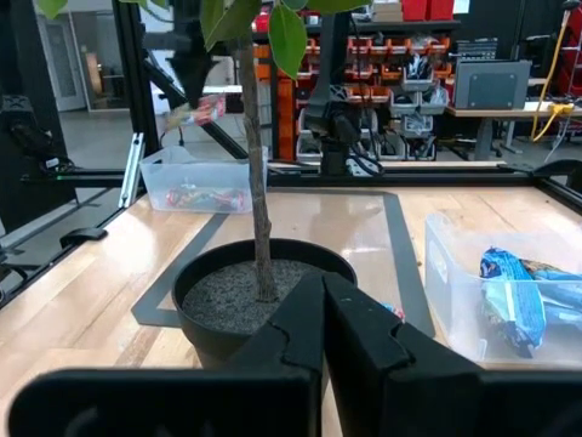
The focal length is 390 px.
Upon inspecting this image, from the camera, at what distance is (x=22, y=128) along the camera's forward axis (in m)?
0.701

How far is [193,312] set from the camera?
24.3cm

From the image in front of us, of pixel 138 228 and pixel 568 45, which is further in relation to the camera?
pixel 568 45

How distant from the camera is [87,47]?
3911 millimetres

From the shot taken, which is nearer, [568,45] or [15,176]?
[15,176]

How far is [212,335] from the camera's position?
8.23 inches

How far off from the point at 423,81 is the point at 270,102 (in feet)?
3.009

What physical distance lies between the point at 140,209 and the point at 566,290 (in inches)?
23.54

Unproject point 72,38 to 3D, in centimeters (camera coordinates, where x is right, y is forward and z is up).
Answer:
(-220.1, 388.1, 181.0)

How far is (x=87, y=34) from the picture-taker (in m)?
3.878

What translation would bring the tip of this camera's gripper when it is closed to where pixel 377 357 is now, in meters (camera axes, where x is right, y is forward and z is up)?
(0.006, -0.047, -0.003)

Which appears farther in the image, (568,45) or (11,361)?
(568,45)

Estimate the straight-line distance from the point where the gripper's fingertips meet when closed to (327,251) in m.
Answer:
0.179

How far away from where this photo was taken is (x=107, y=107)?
4.152 m

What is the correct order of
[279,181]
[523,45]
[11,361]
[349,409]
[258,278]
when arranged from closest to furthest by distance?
[349,409]
[258,278]
[11,361]
[279,181]
[523,45]

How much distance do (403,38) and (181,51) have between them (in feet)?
6.129

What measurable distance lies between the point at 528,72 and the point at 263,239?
2.279 m

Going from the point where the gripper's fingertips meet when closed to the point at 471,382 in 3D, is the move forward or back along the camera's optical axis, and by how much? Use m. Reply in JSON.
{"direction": "back", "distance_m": 0.072}

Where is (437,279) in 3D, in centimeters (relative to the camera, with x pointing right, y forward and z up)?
(13.4, 36.4, -5.6)

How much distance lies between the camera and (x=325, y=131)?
0.727 m

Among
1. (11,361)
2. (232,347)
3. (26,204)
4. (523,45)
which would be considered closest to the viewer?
(232,347)

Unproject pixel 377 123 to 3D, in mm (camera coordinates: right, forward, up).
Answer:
(513, 2350, 565)

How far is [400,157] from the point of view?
2.362 meters

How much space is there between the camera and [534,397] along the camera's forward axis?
36mm

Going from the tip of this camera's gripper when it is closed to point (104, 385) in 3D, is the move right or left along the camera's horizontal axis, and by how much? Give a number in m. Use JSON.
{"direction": "left", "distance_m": 0.025}

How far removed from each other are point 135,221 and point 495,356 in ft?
1.694

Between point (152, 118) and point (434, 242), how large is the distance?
56.9 cm
